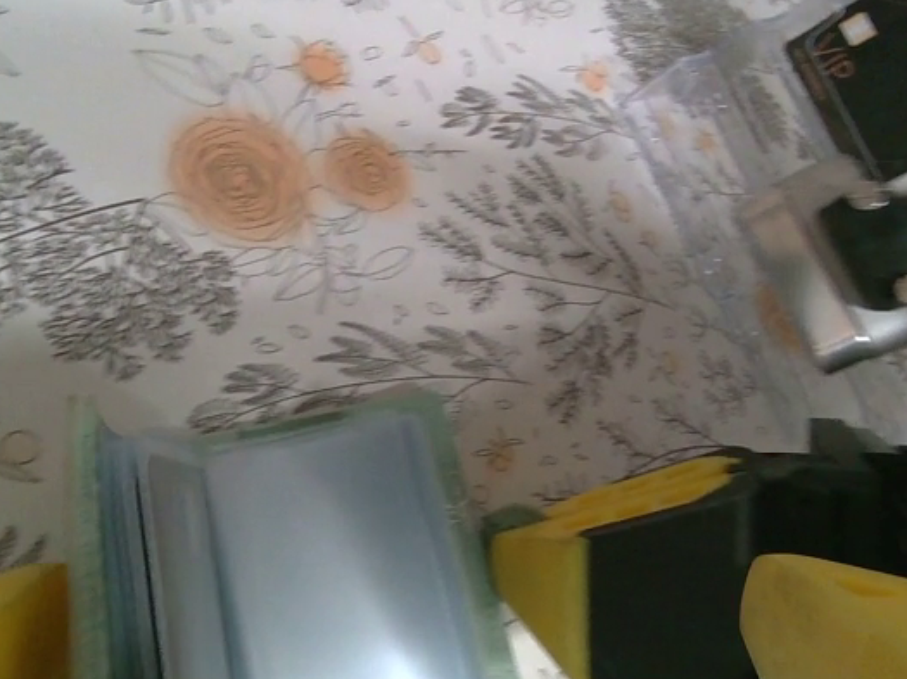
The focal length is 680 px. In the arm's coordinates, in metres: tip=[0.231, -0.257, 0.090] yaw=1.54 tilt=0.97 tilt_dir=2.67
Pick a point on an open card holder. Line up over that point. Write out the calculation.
Open card holder: pixel (298, 584)
Spot straight below the gripper: (255, 601)
Offset right in the image: about 0.009 m
Offset up in the image: about 0.004 m
Image right, in the arm's axes = (cos(yaw), sin(yaw)) = (cos(1.54), sin(1.54)) = (0.031, 1.000)
Image up, in the arm's axes = (-sin(yaw), cos(yaw)) = (-1.000, 0.031)
Move = offset right * image right + offset up * image up = 0.009 * (0.031, 1.000) + 0.004 * (-1.000, 0.031) = (-0.004, 0.009) m
Target = tip + move = (0.231, -0.257) + (-0.004, 0.009) = (0.227, -0.248) m
Length of the move = sqrt((-0.004)^2 + 0.009^2) = 0.010 m
Lined up already (within 0.02 m)? 0.010 < 0.02, so yes
